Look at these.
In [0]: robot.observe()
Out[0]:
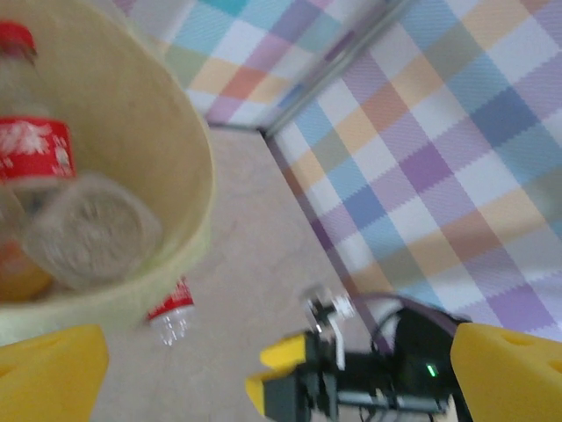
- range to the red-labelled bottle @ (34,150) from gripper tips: 0.251 meters.
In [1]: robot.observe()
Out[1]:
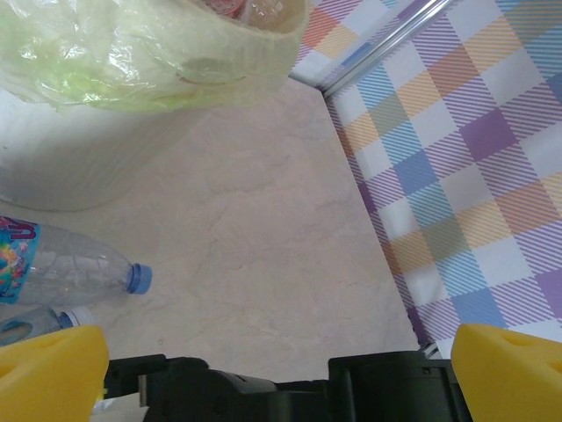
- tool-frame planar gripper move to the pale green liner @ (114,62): Left: 0.087 meters; up: 0.064 meters.
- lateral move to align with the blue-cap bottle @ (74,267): Left: 0.181 meters.
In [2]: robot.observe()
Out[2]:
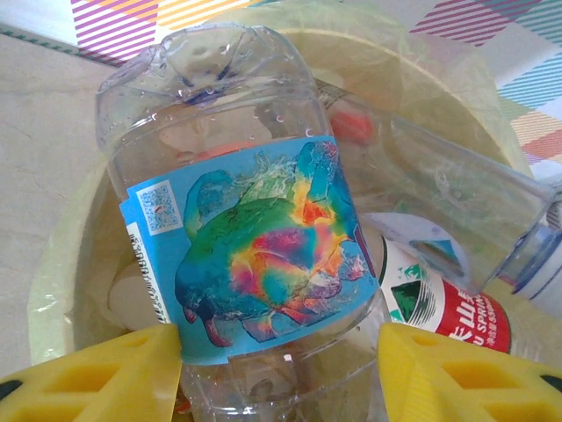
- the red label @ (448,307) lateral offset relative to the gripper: Right: 0.082 meters.
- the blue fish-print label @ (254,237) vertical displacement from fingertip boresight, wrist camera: Up: 0.029 meters.
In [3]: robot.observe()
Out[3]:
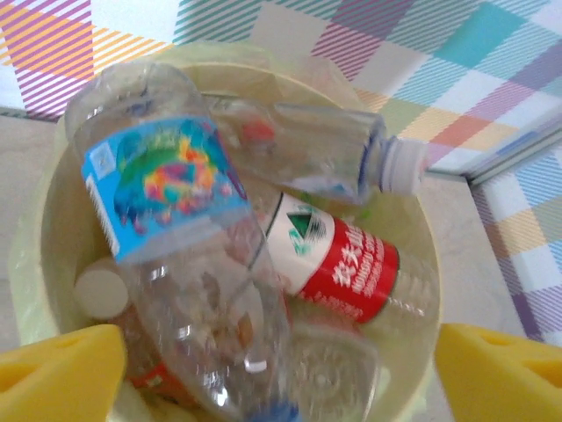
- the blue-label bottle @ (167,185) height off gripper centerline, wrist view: Up: 0.018 meters.
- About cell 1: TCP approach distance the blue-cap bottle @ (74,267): 0.186 meters.
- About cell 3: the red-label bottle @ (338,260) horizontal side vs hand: Right.
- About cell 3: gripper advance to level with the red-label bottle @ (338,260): 0.116 meters.
